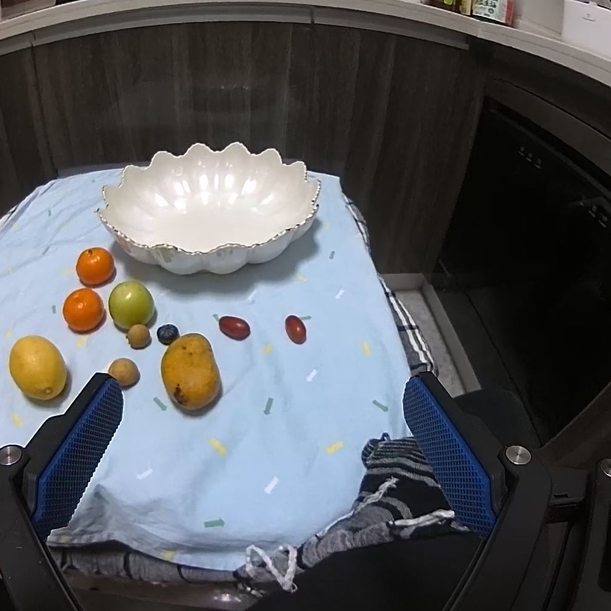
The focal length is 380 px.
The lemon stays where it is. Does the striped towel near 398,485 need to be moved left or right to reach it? left
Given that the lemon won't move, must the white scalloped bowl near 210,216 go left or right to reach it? left
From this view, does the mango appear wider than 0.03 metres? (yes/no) yes
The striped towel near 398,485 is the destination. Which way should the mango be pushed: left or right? right
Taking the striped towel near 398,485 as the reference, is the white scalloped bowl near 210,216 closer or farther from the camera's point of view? farther
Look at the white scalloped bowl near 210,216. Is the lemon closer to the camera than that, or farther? closer
